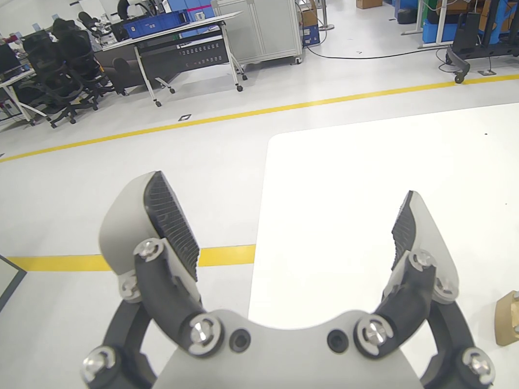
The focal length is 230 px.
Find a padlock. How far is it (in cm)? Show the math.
Location: (514, 316)
Endpoints: (517, 291), (517, 341)
Apparent span = 341 − 291 = 50 px
True span ≈ 4.4 cm
Depth = focal length × true span ÷ apparent span = 230 × 4.4 ÷ 50 = 20.2 cm
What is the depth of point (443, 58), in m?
2.450
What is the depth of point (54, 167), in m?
2.117
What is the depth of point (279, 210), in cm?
36.8
